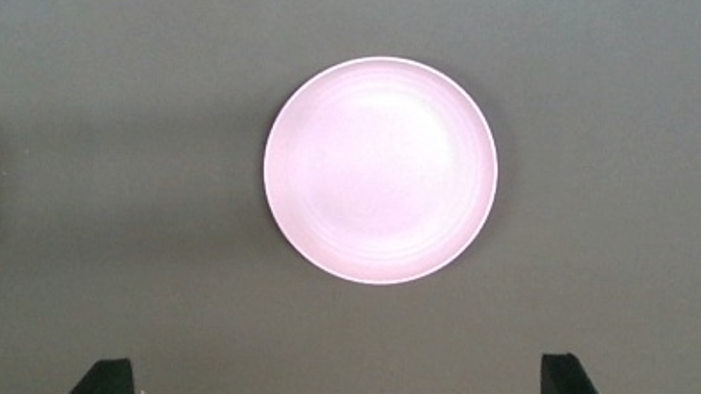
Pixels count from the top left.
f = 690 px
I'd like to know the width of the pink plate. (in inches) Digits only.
7.7
